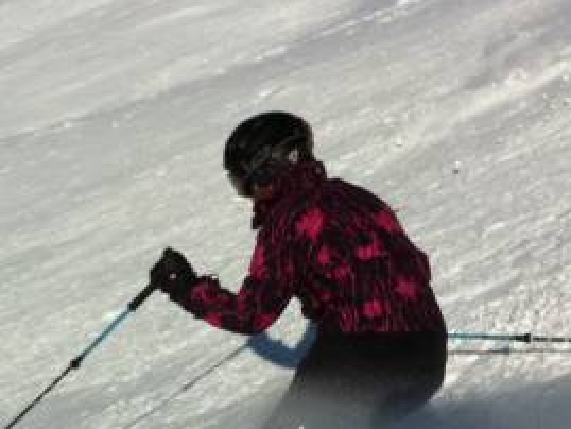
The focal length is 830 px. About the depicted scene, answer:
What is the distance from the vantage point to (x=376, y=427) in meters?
2.90

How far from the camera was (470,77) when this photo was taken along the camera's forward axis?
23.5 ft

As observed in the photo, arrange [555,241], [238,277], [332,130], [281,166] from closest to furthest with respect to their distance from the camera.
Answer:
[281,166]
[555,241]
[238,277]
[332,130]

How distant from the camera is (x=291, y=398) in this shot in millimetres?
2976

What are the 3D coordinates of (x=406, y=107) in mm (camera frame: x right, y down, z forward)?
(976, -861, 7082)

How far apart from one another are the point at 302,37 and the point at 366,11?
0.88 m

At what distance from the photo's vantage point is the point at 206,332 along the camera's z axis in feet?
15.3

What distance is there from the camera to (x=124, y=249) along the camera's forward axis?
628 cm

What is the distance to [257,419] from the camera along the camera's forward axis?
11.7 ft

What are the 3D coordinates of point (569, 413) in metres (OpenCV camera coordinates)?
(0.99, 0.70, 2.95)

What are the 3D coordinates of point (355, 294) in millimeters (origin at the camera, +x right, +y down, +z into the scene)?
(220, 259, 2675)

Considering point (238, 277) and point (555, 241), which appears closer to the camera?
point (555, 241)

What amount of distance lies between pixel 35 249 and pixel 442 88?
3.66 metres

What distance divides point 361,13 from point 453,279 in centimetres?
732

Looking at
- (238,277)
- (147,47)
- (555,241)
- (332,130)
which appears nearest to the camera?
(555,241)

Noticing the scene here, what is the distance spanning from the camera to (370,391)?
2820 mm

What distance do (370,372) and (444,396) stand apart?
63 cm

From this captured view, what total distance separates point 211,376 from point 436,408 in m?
1.34

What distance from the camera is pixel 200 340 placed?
15.1ft

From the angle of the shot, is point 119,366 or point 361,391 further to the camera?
point 119,366

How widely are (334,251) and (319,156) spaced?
13.5 feet

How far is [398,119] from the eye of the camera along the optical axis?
6.90m
